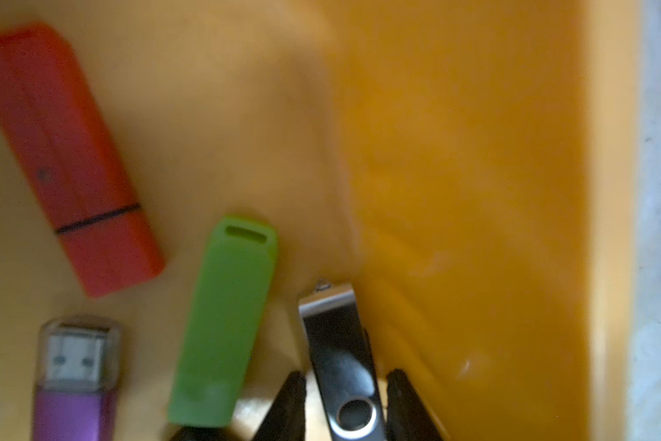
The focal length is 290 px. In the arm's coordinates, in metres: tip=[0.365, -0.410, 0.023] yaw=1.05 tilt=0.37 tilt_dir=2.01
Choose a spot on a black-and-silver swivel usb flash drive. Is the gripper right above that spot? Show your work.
Black-and-silver swivel usb flash drive: pixel (339, 354)
Going straight down, the gripper lands at: (355, 383)
Offset right in the picture ~ -0.007 m
Offset up in the picture ~ 0.014 m
Picture right, in the arm's axes = (cos(yaw), sin(yaw)) = (cos(1.05), sin(1.05)) = (0.498, 0.867)
Picture up, in the arm's axes = (-sin(yaw), cos(yaw)) = (-0.867, 0.498)
Move = offset right * picture right + offset up * picture up = -0.007 * (0.498, 0.867) + 0.014 * (-0.867, 0.498) = (-0.016, 0.001) m
New position = tip + move = (0.365, -0.410) + (-0.016, 0.001) = (0.349, -0.409) m
Length of the move = sqrt((-0.016)**2 + 0.001**2) = 0.016 m
Lined up (within 0.02 m)? 0.016 < 0.02, so yes
